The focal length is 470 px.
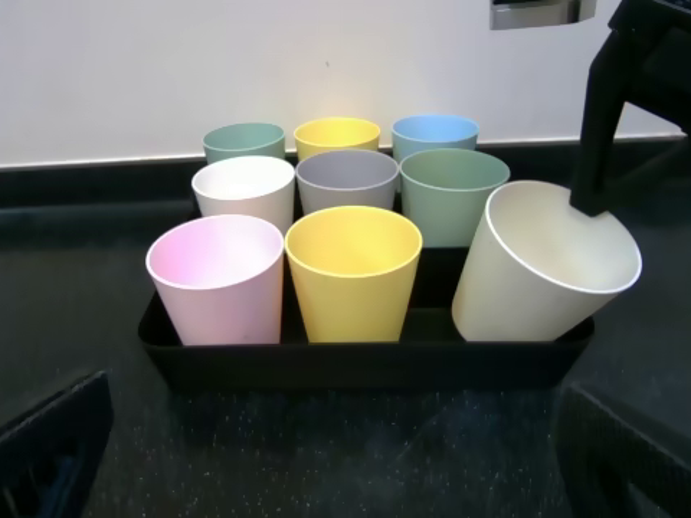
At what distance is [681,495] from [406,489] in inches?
7.19

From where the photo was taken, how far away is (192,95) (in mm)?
449

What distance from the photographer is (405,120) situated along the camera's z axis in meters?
0.44

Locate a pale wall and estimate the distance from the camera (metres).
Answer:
(74, 72), 0.431 metres

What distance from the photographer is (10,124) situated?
45.2 centimetres

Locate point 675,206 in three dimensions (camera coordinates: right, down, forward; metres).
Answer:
(0.323, -0.052, 0.483)

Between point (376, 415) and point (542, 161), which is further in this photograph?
point (542, 161)

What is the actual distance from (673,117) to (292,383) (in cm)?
22.3

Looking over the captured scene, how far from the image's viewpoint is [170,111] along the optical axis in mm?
455

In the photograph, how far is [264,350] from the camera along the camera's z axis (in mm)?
259

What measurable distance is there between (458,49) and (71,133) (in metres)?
0.40

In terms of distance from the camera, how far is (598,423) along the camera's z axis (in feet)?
0.28

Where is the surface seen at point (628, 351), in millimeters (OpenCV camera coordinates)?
(180, 59, 312)

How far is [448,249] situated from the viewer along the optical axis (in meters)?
0.33

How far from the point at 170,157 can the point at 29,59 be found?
0.514 ft

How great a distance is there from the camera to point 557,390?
0.28 meters

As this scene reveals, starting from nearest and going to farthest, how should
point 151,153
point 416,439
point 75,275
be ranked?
1. point 416,439
2. point 75,275
3. point 151,153

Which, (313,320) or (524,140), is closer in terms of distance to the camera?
(313,320)
